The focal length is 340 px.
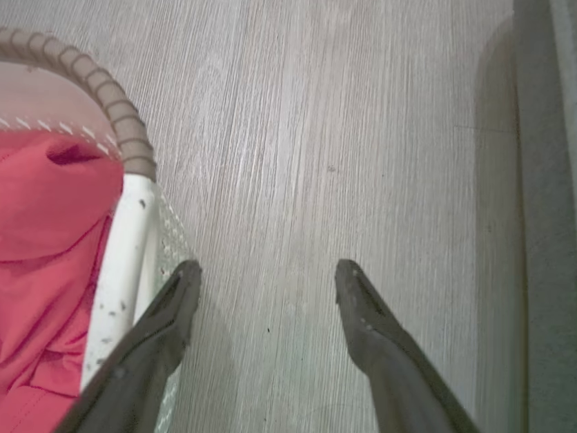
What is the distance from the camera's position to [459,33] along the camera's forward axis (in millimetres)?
313

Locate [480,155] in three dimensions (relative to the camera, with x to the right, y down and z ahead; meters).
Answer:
(0.154, -0.049, 0.285)

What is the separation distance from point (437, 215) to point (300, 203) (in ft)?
0.346

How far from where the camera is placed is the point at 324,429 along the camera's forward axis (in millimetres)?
233

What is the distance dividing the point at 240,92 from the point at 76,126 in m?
0.160

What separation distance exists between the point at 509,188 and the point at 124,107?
28.4cm

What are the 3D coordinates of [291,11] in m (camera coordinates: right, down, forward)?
(0.003, -0.191, 0.315)

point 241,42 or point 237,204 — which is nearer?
point 237,204

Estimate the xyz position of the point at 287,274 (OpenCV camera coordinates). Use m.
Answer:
(-0.001, 0.044, 0.258)

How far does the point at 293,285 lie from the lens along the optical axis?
0.841 feet

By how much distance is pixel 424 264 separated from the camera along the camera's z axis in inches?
10.34

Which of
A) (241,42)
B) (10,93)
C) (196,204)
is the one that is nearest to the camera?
(10,93)

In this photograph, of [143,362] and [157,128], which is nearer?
[143,362]

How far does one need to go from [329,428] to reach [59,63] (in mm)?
261

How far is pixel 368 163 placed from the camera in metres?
0.281

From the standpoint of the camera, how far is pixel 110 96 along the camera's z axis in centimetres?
12.3

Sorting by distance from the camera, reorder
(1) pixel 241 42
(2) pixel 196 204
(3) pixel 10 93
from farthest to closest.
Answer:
(1) pixel 241 42 → (2) pixel 196 204 → (3) pixel 10 93

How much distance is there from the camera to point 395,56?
30.6 centimetres

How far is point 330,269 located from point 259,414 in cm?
11.2

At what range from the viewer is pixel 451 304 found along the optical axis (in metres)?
0.256

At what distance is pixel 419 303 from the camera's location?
256 mm

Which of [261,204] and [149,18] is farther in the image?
[149,18]

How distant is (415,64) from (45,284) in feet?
1.064
